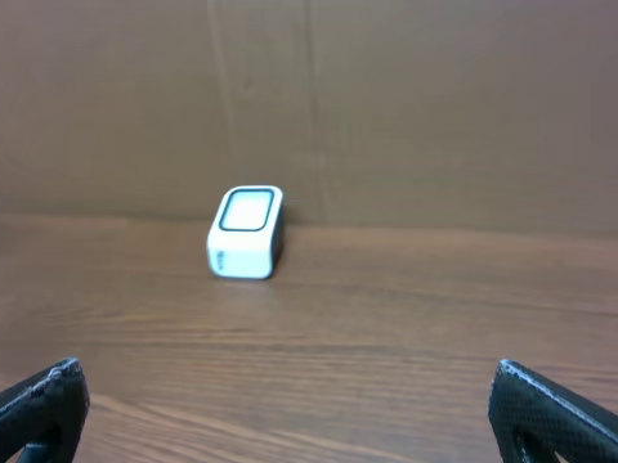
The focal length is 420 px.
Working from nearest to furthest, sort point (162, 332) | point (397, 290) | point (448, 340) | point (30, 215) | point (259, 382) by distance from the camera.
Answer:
1. point (259, 382)
2. point (448, 340)
3. point (162, 332)
4. point (397, 290)
5. point (30, 215)

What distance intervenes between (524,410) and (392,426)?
31.7cm

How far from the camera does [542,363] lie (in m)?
0.415

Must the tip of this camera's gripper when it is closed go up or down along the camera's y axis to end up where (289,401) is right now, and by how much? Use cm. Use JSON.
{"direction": "down", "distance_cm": 12.9}

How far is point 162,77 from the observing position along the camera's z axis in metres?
0.653

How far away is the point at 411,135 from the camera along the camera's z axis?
0.597 metres

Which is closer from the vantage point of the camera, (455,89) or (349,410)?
(349,410)

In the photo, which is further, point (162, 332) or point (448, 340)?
point (162, 332)

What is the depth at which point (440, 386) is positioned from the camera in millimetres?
401

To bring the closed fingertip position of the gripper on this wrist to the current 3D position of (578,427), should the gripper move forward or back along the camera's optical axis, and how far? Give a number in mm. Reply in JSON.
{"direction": "back", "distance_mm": 26}

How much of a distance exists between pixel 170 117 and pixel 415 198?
1.374 feet

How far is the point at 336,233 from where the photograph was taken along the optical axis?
0.671 m

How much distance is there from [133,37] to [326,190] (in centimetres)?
38.6

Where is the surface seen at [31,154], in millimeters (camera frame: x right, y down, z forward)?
(-566, -156, 814)

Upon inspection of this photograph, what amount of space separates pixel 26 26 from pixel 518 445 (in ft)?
2.878

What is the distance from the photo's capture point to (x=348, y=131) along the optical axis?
24.31 inches

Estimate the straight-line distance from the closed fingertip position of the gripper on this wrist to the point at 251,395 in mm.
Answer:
342

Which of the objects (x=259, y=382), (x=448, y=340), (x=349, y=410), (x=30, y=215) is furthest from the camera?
(x=30, y=215)

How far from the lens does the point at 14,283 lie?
62.6 cm

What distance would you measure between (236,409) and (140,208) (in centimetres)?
52.9

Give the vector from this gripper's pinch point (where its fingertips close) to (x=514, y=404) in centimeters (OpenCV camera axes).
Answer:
(4.7, 0.1, -0.8)

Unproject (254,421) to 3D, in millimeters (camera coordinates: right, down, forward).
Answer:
(-51, 175, 382)

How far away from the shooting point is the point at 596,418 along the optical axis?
0.068m

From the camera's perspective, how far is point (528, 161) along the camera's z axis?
57.3 centimetres

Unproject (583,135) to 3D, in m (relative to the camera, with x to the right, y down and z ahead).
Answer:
(0.346, -0.121, 0.542)

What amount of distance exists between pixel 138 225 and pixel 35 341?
302 millimetres
